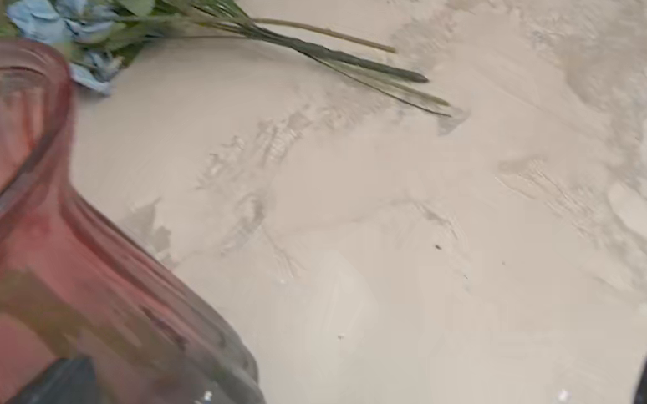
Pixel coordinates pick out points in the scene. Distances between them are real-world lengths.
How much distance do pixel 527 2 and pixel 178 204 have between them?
13.25 inches

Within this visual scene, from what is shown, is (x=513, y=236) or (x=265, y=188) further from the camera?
(x=265, y=188)

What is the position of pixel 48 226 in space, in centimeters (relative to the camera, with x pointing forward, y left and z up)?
(17.9, 8.1, -0.5)

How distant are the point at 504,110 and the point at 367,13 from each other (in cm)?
17.6

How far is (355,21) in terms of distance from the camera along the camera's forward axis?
512 millimetres

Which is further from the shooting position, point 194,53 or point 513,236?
point 194,53

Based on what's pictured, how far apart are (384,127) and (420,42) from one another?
3.85 inches

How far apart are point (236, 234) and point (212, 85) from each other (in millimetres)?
157

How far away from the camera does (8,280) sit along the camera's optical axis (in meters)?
0.174

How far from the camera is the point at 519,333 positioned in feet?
1.046

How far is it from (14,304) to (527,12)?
16.97 inches

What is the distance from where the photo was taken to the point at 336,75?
474 millimetres

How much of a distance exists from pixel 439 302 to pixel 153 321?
6.67 inches

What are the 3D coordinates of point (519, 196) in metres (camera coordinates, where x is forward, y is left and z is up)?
(0.365, -0.128, 0.005)

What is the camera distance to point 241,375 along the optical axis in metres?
0.288

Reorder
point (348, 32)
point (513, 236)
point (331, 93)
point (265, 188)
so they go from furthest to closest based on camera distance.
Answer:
point (348, 32) → point (331, 93) → point (265, 188) → point (513, 236)

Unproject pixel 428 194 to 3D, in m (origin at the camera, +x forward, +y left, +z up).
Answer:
(0.383, -0.071, 0.007)

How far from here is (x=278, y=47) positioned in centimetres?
51.3

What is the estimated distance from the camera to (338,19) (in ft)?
1.705

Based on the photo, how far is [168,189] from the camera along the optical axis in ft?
1.434

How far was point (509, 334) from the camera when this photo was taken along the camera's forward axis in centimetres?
31.9

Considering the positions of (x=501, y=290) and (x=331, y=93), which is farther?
(x=331, y=93)

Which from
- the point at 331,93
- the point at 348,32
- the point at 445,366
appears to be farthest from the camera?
the point at 348,32
